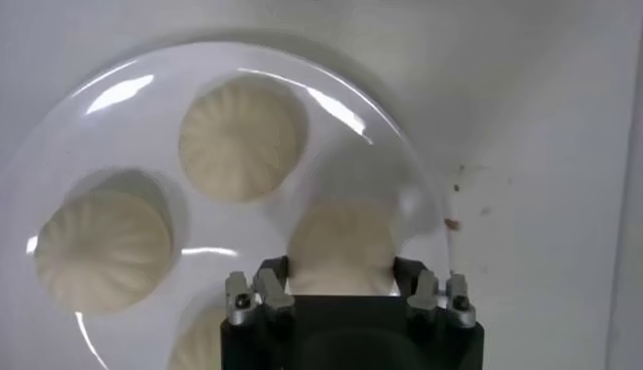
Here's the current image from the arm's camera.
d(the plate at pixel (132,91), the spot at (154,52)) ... 1.2 inches
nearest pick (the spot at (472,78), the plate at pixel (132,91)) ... the plate at pixel (132,91)
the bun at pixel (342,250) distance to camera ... 8.9 inches
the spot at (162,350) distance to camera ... 9.7 inches
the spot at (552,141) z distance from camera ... 10.7 inches
